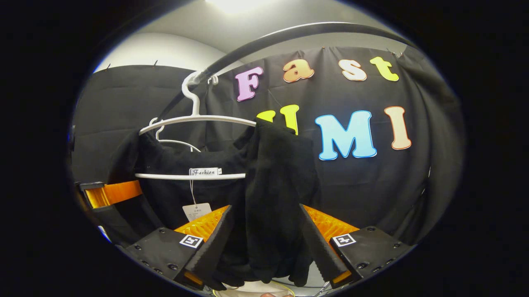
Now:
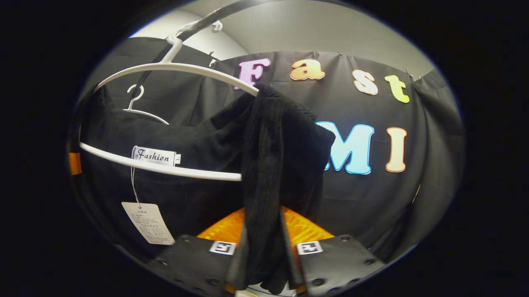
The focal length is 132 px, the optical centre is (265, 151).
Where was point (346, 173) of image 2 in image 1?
[355, 159]
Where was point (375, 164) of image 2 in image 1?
[379, 145]
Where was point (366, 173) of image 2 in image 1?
[373, 155]
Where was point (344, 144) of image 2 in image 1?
[346, 132]
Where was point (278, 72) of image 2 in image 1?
[272, 77]
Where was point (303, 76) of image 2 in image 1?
[296, 77]
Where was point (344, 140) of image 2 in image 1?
[345, 128]
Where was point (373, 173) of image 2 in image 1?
[380, 154]
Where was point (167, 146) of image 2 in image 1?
[211, 165]
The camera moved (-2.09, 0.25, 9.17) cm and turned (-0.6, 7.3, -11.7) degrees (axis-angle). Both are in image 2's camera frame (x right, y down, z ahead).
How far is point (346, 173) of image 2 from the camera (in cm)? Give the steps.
Match in image 1: (355, 159)
Lens distortion: too large to triangulate
Estimated depth: about 59.8 cm
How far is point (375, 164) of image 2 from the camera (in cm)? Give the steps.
Match in image 1: (379, 145)
Lens distortion: too large to triangulate
Estimated depth: about 53.7 cm
